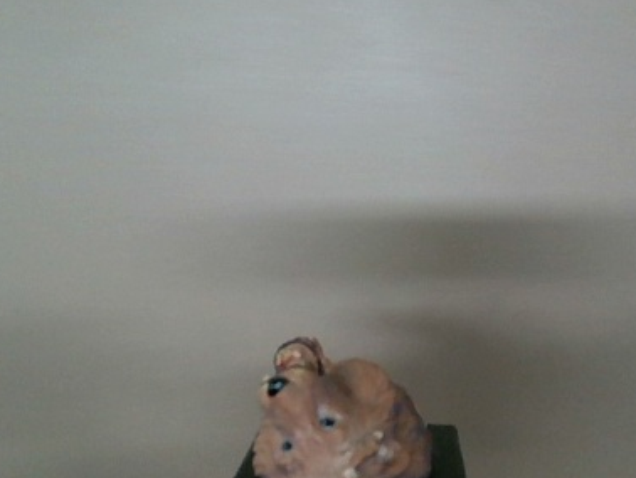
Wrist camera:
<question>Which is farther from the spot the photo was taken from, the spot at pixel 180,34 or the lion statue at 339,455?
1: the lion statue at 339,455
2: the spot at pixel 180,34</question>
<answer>2</answer>
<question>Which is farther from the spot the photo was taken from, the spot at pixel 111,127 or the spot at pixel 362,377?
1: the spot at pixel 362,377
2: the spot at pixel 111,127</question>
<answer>2</answer>
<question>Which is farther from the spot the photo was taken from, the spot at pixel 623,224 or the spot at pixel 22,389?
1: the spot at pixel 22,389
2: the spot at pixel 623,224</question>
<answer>1</answer>
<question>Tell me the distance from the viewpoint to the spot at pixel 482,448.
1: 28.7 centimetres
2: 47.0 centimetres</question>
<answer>1</answer>
